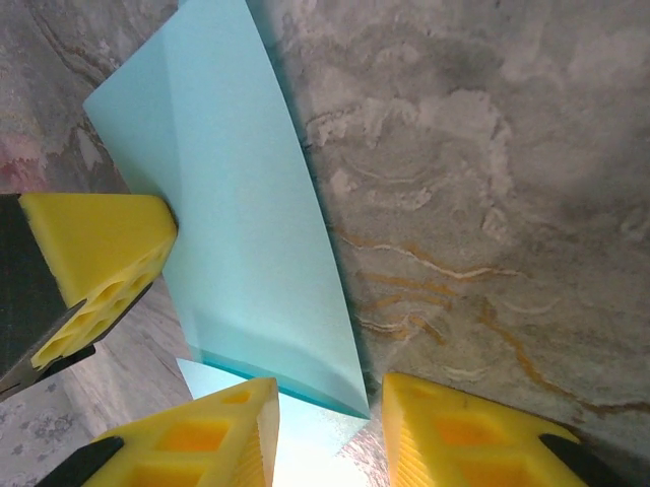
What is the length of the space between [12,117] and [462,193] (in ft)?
0.903

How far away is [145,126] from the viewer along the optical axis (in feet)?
0.406

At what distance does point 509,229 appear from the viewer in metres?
0.061

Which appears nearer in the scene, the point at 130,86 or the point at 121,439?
the point at 121,439

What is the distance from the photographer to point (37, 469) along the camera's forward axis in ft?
1.887

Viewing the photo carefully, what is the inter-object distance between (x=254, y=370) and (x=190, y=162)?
72 millimetres

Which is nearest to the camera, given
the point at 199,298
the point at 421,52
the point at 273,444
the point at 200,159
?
the point at 421,52

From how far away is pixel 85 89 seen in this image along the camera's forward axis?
0.489 feet

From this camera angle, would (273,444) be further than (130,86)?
No

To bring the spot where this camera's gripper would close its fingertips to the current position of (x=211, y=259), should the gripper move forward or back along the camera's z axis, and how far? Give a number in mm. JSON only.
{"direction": "forward", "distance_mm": 34}

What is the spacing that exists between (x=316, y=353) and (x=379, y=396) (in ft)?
0.066

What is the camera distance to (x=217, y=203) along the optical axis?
0.373 ft

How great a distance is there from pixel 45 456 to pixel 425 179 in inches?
29.40

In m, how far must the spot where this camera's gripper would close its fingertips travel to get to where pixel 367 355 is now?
0.012

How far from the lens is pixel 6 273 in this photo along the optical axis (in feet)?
0.356

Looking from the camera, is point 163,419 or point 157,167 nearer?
point 163,419

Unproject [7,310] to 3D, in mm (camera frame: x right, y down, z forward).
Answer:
(-89, 19, 109)

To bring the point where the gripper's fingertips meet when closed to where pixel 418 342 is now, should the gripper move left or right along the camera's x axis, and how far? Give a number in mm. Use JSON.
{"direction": "right", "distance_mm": 18}

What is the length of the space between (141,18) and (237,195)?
2.18 inches

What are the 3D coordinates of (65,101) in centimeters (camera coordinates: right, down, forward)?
(-11.1, -6.1, 16.7)

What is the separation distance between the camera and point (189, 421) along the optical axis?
0.071m

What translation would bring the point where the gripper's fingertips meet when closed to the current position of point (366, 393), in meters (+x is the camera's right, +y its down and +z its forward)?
(0.009, 0.002, 0.006)

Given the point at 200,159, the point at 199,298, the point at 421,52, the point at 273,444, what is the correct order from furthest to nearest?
the point at 199,298 > the point at 200,159 > the point at 273,444 > the point at 421,52

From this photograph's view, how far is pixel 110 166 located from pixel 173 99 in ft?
0.228

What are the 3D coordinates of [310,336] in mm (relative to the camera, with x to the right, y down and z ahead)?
(-4, 25, 106)

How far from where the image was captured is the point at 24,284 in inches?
4.30

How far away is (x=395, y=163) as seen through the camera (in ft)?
0.233
